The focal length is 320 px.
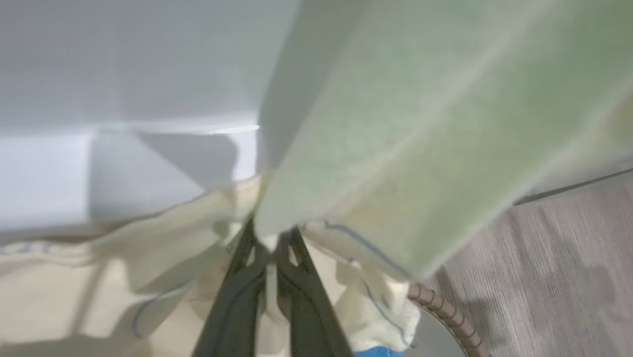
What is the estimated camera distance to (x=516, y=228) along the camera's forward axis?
495 millimetres

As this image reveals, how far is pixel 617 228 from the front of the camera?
58.9cm

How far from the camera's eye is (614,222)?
59.1 cm

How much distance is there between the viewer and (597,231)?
22.33 inches

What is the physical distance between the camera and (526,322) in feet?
1.458

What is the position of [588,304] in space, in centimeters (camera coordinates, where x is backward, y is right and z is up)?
(-50.1, 39.4, -18.3)

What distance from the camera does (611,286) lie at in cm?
53.3

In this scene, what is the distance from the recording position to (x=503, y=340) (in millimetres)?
421

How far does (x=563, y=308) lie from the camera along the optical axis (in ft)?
1.574

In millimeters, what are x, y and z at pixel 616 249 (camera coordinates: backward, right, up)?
(-569, 493, -117)

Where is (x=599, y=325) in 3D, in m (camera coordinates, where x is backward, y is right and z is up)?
(-0.495, 0.407, -0.212)

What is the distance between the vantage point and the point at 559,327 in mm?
465
